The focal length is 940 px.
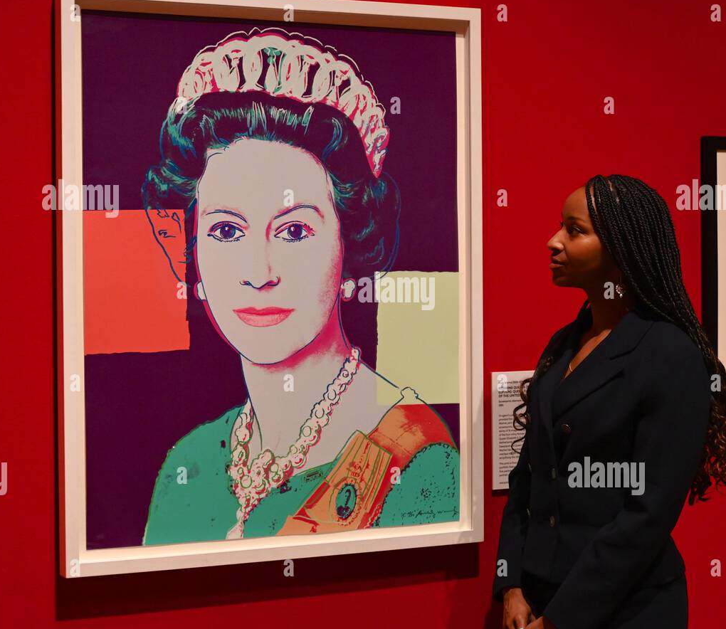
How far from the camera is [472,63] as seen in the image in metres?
1.94

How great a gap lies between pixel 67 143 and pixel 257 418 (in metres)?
0.63

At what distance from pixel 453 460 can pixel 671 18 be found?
3.62 ft

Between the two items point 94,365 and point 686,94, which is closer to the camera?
point 94,365

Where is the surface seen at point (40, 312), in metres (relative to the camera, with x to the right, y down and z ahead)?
(-0.61, 0.00, 1.79)

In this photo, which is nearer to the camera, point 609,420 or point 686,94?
point 609,420

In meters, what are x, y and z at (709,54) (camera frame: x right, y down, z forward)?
(0.79, -0.59, 2.12)

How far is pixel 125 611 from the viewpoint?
1.83 metres

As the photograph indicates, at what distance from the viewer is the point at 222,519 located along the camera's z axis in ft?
6.05

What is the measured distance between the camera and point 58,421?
5.83 feet

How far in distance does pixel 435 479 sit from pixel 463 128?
0.74 m

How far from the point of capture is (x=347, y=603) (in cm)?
194

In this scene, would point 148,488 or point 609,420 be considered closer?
point 609,420

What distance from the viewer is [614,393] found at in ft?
5.04

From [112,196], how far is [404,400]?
0.71 m

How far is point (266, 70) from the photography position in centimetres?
186

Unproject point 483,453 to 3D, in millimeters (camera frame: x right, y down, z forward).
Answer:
(255, 294, 1971)

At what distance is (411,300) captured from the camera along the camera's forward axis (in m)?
1.94

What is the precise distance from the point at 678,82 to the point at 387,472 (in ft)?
3.59

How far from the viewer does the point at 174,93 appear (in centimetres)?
182

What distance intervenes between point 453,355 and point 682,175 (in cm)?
69
